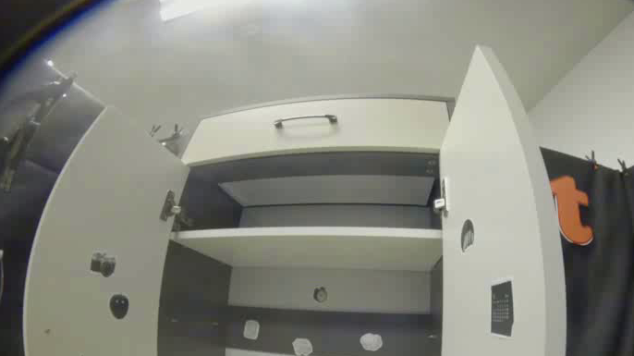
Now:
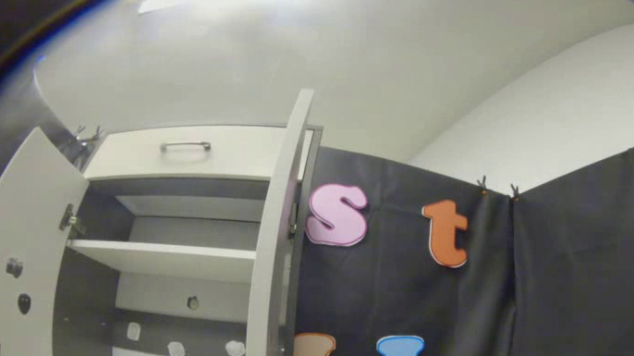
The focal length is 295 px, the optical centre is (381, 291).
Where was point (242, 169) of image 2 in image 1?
[377, 140]
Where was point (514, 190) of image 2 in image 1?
[622, 165]
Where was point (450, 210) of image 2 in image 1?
[570, 186]
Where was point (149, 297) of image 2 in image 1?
[267, 291]
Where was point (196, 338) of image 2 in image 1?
[325, 333]
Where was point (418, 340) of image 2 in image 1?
hidden
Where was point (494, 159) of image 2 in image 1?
[592, 132]
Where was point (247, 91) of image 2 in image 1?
[320, 83]
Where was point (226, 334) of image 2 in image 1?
[361, 326]
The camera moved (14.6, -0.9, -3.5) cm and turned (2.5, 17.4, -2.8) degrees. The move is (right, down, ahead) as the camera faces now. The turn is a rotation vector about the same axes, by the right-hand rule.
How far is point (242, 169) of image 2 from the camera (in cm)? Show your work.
Same point in image 1: (377, 140)
Lens distortion: too large to triangulate
Estimated depth ~ 46.7 cm
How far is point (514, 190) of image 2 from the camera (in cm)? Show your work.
Same point in image 1: (622, 165)
Lens distortion: too large to triangulate
Estimated depth ~ 120.2 cm
